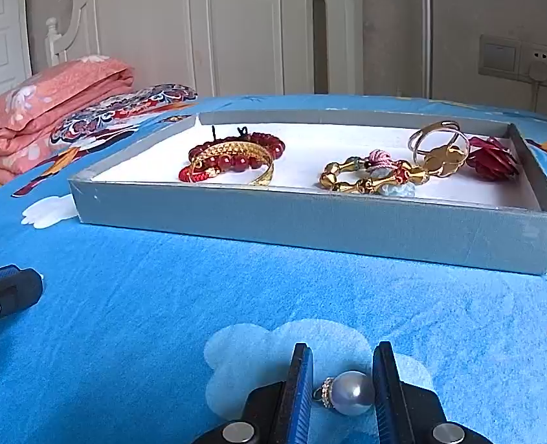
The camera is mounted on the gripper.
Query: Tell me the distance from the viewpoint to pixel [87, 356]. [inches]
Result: 5.9 inches
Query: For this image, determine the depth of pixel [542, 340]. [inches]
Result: 4.8 inches
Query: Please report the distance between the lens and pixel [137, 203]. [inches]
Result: 9.1 inches
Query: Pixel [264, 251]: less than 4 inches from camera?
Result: no
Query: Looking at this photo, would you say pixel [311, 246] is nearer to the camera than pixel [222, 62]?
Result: yes
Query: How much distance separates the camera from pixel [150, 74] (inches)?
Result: 49.2 inches
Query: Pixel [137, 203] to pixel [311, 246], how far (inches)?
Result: 4.3 inches
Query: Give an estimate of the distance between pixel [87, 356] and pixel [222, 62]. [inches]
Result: 41.1 inches
